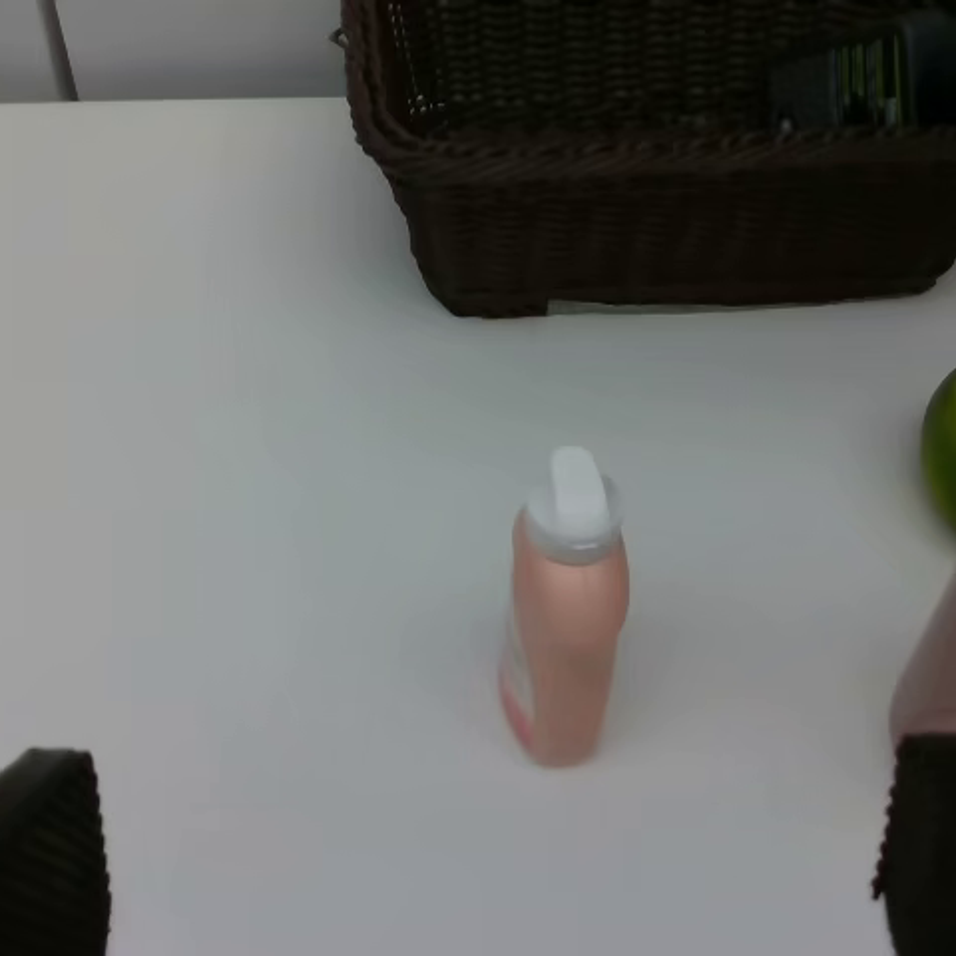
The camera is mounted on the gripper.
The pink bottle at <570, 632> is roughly 3.5 centimetres across.
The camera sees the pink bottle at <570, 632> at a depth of 34.3 centimetres.
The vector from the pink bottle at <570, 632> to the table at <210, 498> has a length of 18.5 centimetres.
